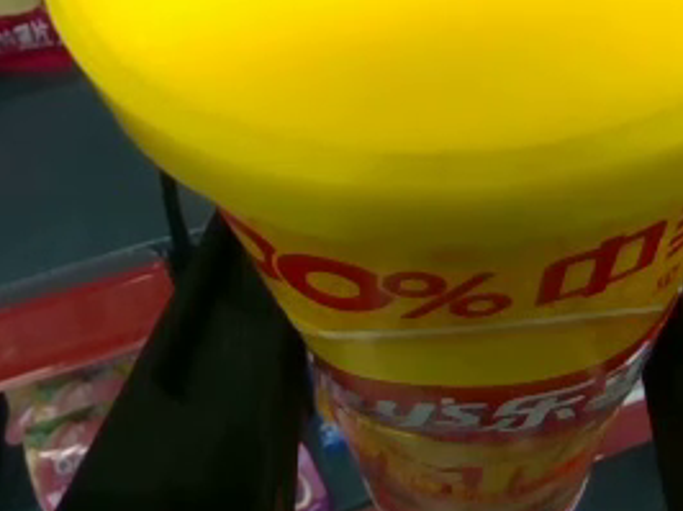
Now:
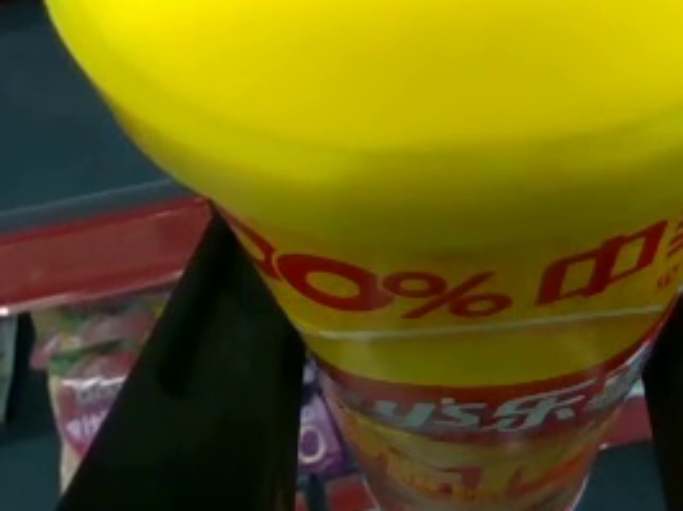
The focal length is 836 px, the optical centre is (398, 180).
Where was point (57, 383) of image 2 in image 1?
[35, 456]
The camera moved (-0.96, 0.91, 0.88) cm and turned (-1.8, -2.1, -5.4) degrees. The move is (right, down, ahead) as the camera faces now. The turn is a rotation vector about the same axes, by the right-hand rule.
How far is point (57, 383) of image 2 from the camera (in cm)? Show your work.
In image 1: (35, 456)
Lens distortion: small
Corrected for the turn = (35, 456) rotated by (1.8, 2.1, 5.4) degrees = (52, 390)
Parallax in y = 390 - 383 = 7 px, too small to triangulate
Estimated depth: about 73.9 cm
